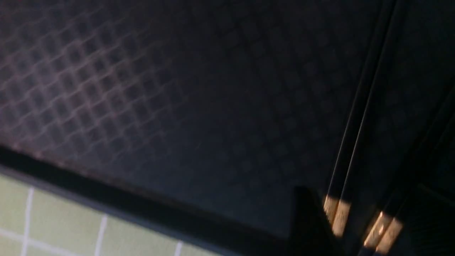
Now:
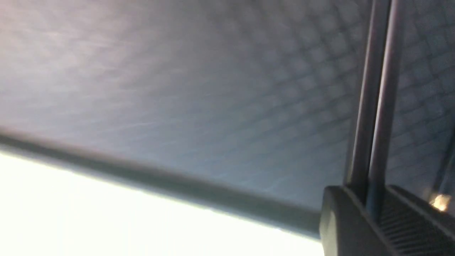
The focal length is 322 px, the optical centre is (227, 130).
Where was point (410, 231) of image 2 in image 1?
on the gripper
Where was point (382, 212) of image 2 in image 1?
on the gripper
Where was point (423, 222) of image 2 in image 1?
on the gripper
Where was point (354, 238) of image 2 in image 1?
on the gripper
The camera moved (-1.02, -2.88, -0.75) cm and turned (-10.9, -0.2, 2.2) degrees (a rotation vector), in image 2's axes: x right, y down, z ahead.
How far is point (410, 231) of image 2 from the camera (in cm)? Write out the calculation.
Same point in image 1: it moves with the camera, so can't triangulate
Depth ≈ 9.3 cm
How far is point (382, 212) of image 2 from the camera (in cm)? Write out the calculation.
Same point in image 1: it moves with the camera, so can't triangulate
Depth ≈ 10.7 cm
